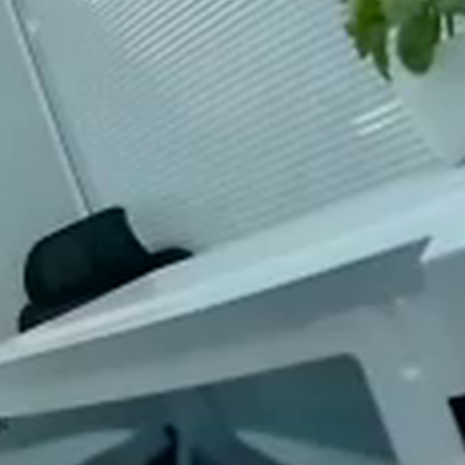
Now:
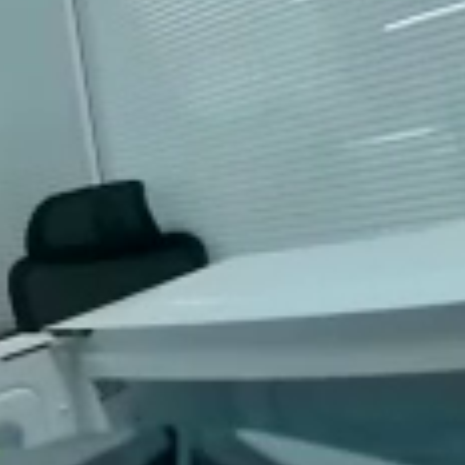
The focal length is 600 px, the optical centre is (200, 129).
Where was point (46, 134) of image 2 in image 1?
[32, 178]
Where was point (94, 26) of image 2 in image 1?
[51, 64]
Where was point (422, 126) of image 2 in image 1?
[376, 94]
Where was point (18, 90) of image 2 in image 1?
out of view
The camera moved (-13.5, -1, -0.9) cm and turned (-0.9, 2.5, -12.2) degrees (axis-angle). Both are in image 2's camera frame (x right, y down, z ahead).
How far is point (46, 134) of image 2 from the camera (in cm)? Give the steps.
Same point in image 1: (32, 178)
Lens distortion: small
With the camera's turn undone = (32, 178) rotated by (0.9, -2.5, 12.2) degrees = (-2, 129)
Shift in x = -2 - 46 = -48 px
Pixels from centre = -2 - 200 = -202 px
Depth = (focal length * move right - pixels from centre * move ahead) / shift = (600 * (-13.5) - (-202) * (-0.9)) / (-48) = (-8100 - 181.8) / (-48) = -8281.8 / (-48) = 172.5 cm
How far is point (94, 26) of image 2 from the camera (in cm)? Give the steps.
Same point in image 1: (51, 64)
Lens distortion: small
With the camera's turn undone = (51, 64) rotated by (0.9, -2.5, 12.2) degrees = (41, 20)
Shift in x = 41 - 94 = -53 px
Pixels from centre = 41 - 200 = -159 px
Depth = (focal length * move right - pixels from centre * move ahead) / shift = (600 * (-13.5) - (-159) * (-0.9)) / (-53) = (-8100 - 143.1) / (-53) = -8243.1 / (-53) = 155.5 cm
